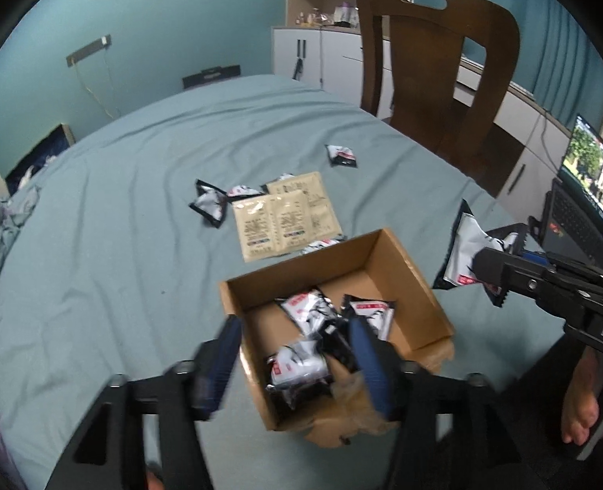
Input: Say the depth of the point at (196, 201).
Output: 11.9 inches
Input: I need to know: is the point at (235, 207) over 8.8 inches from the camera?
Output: yes
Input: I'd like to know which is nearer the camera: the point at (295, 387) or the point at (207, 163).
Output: the point at (295, 387)
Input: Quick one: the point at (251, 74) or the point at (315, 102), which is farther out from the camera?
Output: the point at (251, 74)
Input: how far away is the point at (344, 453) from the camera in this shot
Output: 6.6 inches
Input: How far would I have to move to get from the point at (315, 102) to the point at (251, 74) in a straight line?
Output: 53.9 inches
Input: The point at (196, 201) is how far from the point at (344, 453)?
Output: 13.7 inches
